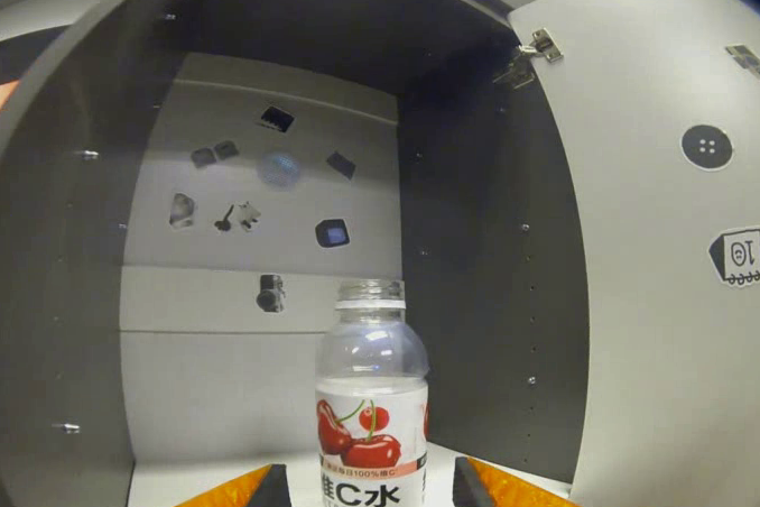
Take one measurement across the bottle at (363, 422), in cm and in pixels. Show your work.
Real size ≈ 5.9 cm
Edges: (317, 422), (426, 422)
Size in pixels = 426 - 317 = 109 px
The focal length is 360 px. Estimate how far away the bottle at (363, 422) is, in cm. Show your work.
Distance from the camera = focal length * real size / size in pixels = 360 * 5.9 / 109 = 19.5 cm
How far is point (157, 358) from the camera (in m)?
0.378
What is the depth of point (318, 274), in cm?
51.8
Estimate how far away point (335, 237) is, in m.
0.533
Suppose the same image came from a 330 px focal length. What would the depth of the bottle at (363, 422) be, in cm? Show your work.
Distance from the camera = focal length * real size / size in pixels = 330 * 5.9 / 109 = 17.9 cm
